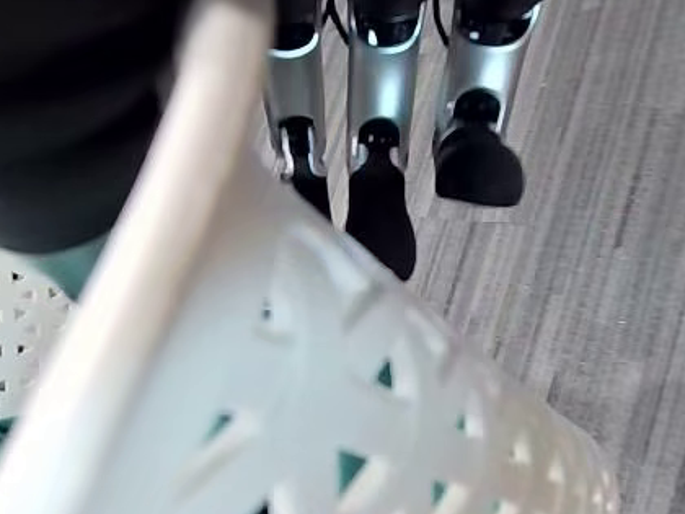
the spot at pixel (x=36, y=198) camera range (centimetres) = 6.6
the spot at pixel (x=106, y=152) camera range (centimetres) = 6.4
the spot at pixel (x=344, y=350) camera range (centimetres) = 6.9
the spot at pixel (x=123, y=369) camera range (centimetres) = 5.1
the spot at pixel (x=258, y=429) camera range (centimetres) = 6.1
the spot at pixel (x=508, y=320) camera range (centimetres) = 70.2
